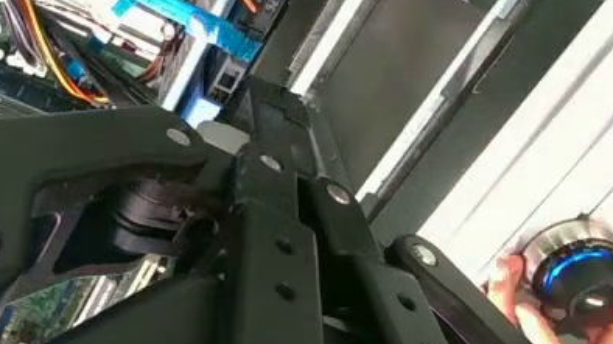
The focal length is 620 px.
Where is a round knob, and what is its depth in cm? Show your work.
Position in the image: (581, 274)
Edges: (565, 223), (591, 327)
Apparent size = √((591 - 565)² + (327 - 223)²) = 107 px
Actual size ≈ 7.5 cm
Depth = focal length · actual size / apparent size = 620 · 7.5 / 107 = 43.5 cm
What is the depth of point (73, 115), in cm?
10.0
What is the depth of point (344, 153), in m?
0.31
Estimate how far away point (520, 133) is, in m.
0.42
